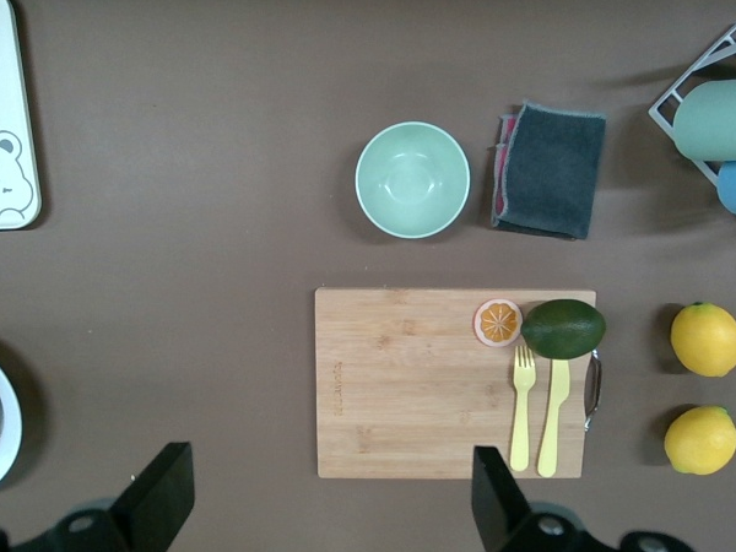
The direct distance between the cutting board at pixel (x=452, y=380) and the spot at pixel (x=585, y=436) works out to 19.0 cm.
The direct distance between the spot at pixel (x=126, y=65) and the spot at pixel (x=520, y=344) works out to 55.9 cm.
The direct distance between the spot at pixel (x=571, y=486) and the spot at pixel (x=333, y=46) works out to 61.2 cm.
